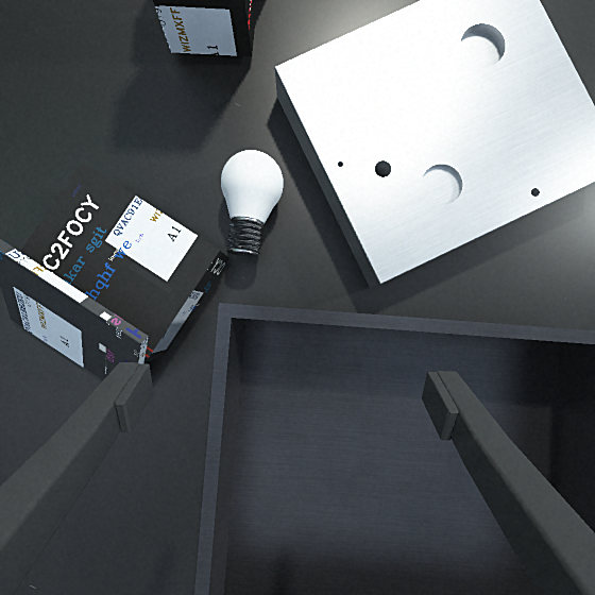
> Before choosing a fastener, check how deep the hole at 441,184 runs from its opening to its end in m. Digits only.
0.004
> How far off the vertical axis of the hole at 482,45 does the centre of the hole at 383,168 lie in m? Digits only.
0.121
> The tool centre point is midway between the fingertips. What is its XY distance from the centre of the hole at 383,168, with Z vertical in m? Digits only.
0.141
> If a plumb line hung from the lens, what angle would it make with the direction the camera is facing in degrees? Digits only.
3
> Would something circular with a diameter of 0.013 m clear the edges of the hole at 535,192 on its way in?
no
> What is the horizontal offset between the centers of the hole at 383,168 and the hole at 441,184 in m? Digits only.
0.045
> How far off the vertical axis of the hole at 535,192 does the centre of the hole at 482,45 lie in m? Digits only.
0.117
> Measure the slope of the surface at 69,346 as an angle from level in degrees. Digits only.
47
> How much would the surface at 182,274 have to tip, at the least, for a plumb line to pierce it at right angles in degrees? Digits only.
0
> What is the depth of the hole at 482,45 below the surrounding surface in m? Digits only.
0.007
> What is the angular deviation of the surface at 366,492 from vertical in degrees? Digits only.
90
